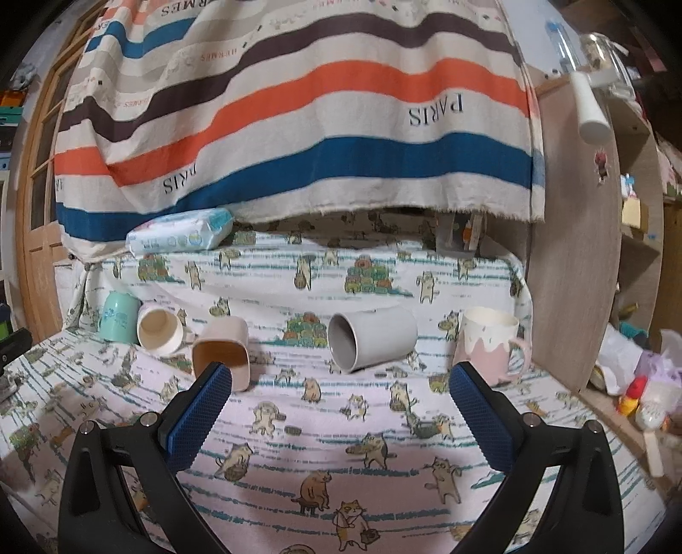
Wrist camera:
If I stand where the camera is, which way do I move my hand to go from the beige square cup at column 223, row 339 to the white mug at column 361, row 339, left or right?
[A] right [B] left
[A]
Which side of the beige square cup at column 223, row 339 needs a block so the white mug at column 361, row 339 can't slide sideways into it, left or right, from the camera's view?
[A] right [B] left
[A]
